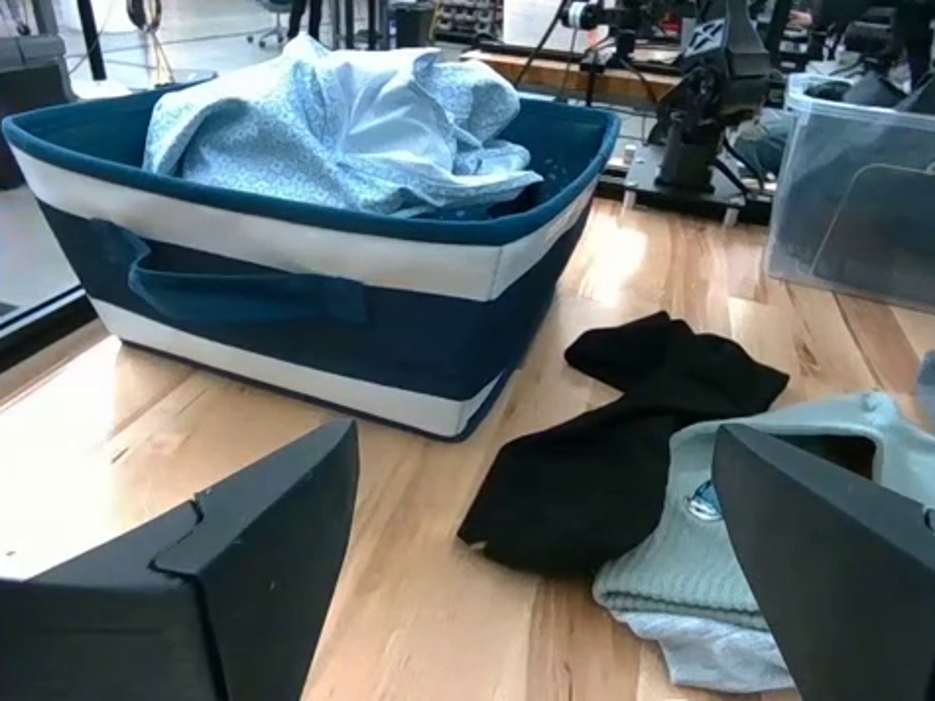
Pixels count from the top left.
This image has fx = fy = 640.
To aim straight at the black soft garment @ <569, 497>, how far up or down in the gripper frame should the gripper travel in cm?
down 10.5 cm

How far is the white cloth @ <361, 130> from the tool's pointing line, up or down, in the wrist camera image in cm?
up 5.1 cm

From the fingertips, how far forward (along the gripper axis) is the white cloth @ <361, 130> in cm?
around 27.9 cm

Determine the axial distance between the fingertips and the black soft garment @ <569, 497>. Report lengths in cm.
around 15.3 cm

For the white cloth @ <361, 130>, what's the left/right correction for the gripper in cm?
left 7.8 cm

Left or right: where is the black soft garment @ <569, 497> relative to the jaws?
right

